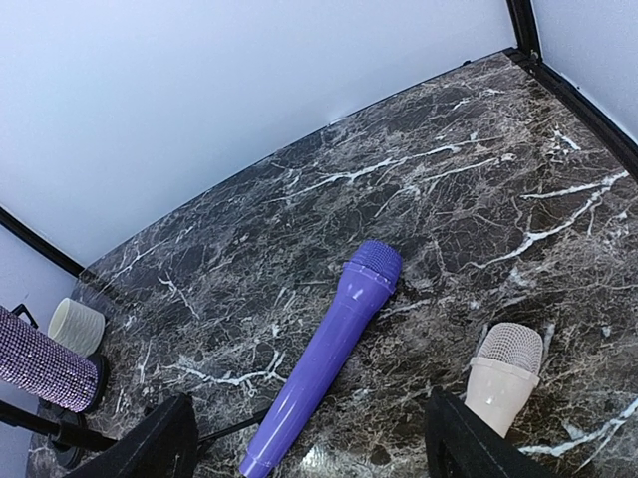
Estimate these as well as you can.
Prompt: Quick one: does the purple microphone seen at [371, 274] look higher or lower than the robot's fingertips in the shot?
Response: Higher

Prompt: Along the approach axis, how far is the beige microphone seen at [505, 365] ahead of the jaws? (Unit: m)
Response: 0.061 m

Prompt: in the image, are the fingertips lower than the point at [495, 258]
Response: Yes

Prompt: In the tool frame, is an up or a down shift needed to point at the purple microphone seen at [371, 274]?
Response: Down

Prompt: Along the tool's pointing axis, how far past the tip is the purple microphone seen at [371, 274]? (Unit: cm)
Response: 16.9 cm

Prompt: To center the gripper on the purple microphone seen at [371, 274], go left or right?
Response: Right

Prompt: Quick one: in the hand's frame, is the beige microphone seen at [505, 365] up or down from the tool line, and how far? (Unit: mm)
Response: 55 mm down

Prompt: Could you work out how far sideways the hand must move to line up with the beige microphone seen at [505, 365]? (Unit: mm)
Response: 116 mm to the right

